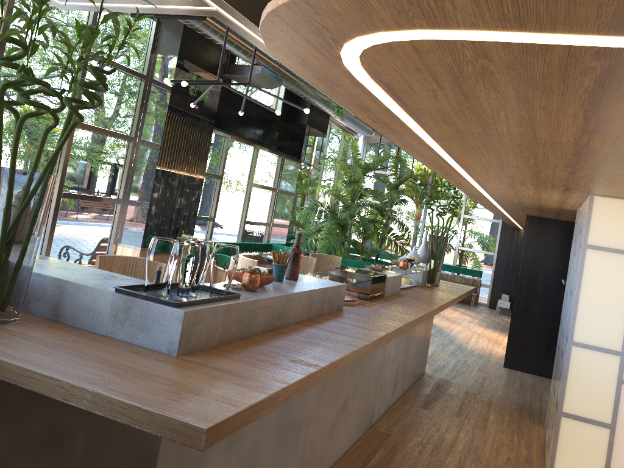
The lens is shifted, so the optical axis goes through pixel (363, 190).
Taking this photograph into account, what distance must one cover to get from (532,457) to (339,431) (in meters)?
1.69

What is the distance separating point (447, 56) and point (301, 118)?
962cm

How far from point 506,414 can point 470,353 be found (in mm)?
2444

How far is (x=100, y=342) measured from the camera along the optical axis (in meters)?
1.80

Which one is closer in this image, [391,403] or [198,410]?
[198,410]

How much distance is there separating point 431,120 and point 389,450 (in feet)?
9.06

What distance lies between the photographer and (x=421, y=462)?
3.78 metres

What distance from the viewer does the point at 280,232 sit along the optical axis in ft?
35.0

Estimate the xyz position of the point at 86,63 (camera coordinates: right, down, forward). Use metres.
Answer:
(-1.04, -0.48, 2.03)

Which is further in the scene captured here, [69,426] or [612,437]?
[612,437]

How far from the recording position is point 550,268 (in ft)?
23.1

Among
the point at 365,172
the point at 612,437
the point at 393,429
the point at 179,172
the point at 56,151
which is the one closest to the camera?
the point at 56,151

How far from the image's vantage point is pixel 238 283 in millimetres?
2448

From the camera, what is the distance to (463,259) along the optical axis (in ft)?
44.8

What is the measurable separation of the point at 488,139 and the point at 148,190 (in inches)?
221

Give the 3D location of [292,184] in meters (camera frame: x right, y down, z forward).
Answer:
(-1.40, -0.11, 10.68)

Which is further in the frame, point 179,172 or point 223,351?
point 179,172

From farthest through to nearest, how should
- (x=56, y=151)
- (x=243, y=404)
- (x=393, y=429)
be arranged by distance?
(x=393, y=429)
(x=56, y=151)
(x=243, y=404)

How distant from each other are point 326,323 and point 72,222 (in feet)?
15.9

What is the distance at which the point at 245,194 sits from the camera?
979 cm

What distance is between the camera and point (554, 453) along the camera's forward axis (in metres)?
3.56

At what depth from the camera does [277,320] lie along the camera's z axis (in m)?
2.45

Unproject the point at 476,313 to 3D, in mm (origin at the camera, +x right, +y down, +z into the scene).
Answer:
(2461, 2679, 11804)
